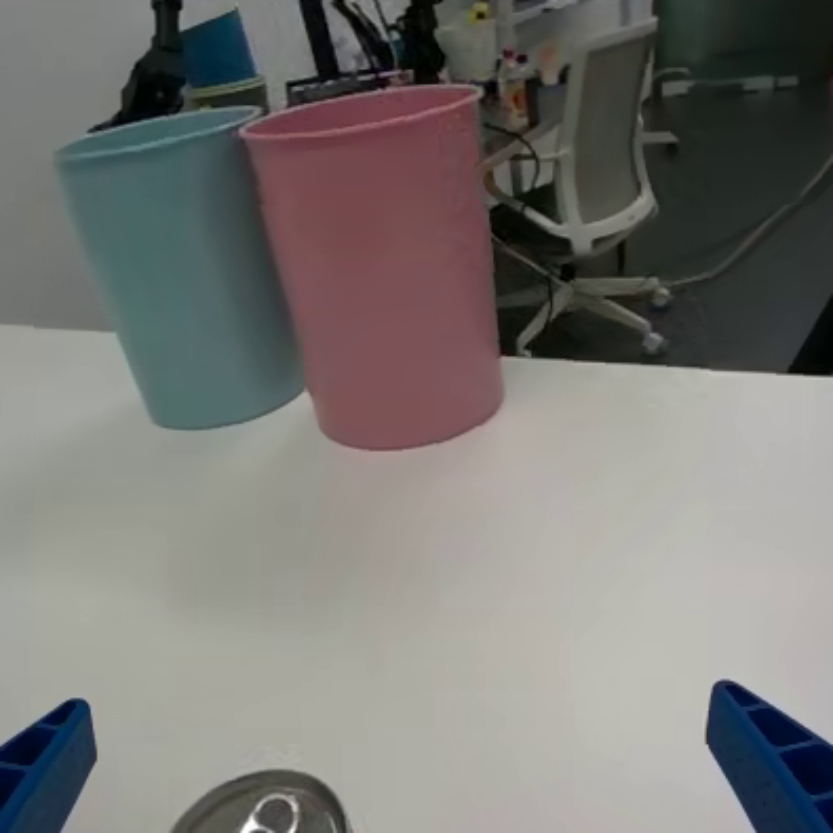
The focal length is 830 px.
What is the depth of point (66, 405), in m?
0.770
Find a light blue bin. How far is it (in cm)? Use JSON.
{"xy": [173, 237], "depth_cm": 59.9}
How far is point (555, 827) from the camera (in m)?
0.324
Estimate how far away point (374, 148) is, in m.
0.490
